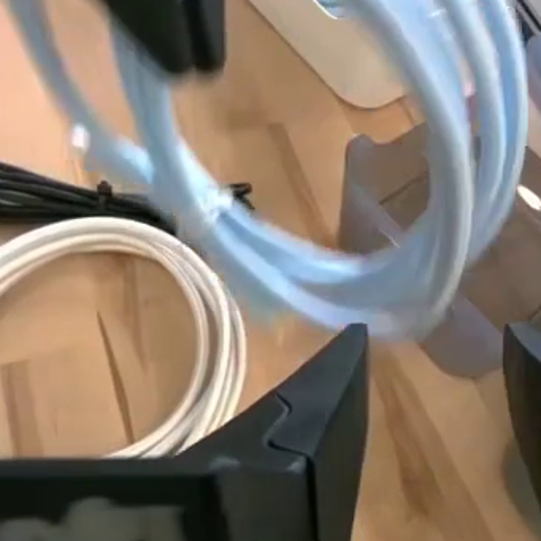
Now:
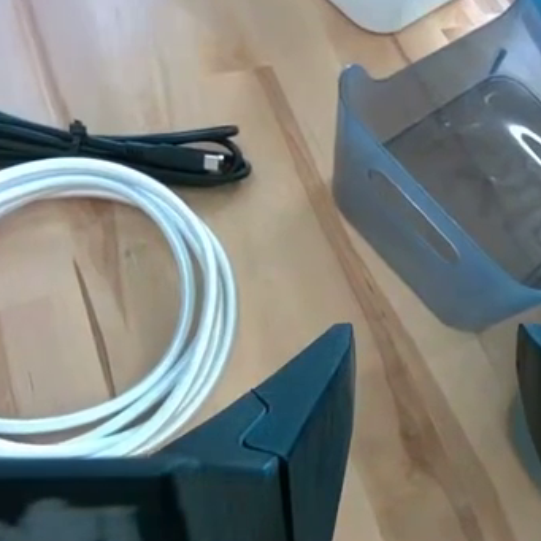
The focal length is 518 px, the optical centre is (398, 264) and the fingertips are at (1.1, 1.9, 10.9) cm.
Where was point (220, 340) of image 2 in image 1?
[231, 392]
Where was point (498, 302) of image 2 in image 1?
[495, 348]
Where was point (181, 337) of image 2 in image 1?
[196, 385]
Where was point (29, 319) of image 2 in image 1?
[55, 368]
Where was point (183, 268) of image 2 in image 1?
[198, 318]
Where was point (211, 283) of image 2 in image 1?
[225, 333]
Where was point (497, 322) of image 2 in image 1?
[493, 369]
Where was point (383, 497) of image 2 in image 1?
out of view
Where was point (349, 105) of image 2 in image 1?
[353, 171]
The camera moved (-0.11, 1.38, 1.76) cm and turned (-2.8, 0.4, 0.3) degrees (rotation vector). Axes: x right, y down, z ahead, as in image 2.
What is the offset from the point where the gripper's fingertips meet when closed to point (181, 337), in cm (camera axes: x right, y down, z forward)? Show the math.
Same point in image 1: (196, 385)
Lens distortion: small
Corrected for the turn = (196, 385) rotated by (2.8, -0.4, -0.3) degrees = (194, 360)
Disparity in y = 360 − 337 = 23 px
Pixels from centre = 360 − 264 = 96 px
Depth = (focal length × move down − pixels from centre × move ahead) / disparity = (518 × 1.38 − 96 × 1.76) / 23 = (714.84 − 168.96) / 23 = 545.88 / 23 = 23.7 cm
Right of the camera = (x − centre x) × depth / focal length = (181 − 398) × 23.7 / 518 = -9.9 cm
Down from the camera = (y − centre y) × depth / focal length = (337 − 264) × 23.7 / 518 = 3.3 cm
From the fingertips = (right, down, depth) − fingertips = (-9.9, 3.3, 23.7) − (1.1, 1.9, 10.9) = (-11.0, 1.4, 12.8) cm
If I closed now, would that point be between the fingertips? no
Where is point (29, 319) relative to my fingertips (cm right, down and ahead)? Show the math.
Same point in image 1: (55, 368)
Lens distortion: small
Corrected for the turn = (55, 368) rotated by (2.8, -0.4, -0.3) degrees = (53, 344)
Disparity in y = 344 − 319 = 25 px
Pixels from centre = 344 − 264 = 80 px
Depth = (focal length × move down − pixels from centre × move ahead) / disparity = (518 × 1.38 − 80 × 1.76) / 25 = (714.84 − 140.8) / 25 = 574.04 / 25 = 23.0 cm
Right of the camera ≈ -16.6 cm
Down from the camera ≈ 2.5 cm
From the fingertips = (right, down, depth) − fingertips = (-16.6, 2.5, 23.0) − (1.1, 1.9, 10.9) = (-17.7, 0.6, 12.1) cm
If I closed now, would that point be between the fingertips? no
